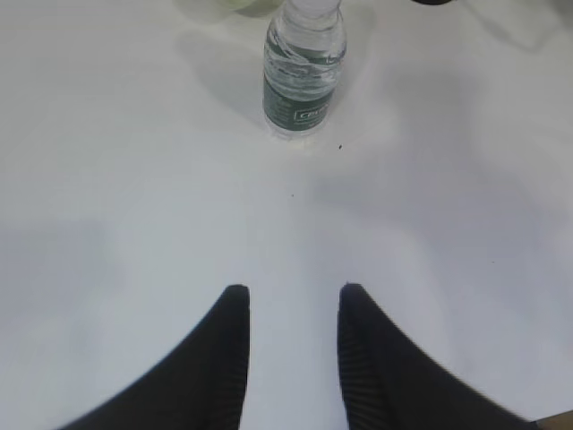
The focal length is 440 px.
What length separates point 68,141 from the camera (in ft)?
1.32

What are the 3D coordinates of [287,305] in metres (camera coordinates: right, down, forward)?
(0.001, 0.089, 0.373)

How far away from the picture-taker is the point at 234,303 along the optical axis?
105 mm

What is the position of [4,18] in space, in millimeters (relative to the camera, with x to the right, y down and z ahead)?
(-275, -177, 432)

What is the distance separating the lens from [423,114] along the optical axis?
1.410 feet

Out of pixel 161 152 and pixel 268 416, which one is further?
pixel 161 152

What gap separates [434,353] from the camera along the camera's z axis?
36.9 cm

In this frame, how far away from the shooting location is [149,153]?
403mm

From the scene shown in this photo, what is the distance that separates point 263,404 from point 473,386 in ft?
0.56

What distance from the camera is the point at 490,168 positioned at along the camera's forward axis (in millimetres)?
418

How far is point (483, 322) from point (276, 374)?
18.1 cm

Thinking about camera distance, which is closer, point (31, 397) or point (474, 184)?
point (31, 397)

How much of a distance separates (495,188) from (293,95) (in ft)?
0.71

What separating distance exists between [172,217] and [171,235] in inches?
0.63

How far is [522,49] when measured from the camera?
1.496 ft

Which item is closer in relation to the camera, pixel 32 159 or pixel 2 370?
pixel 2 370

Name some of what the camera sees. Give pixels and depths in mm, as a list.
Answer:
- bottle (304,73): 311 mm

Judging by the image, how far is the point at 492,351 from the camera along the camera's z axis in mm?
372
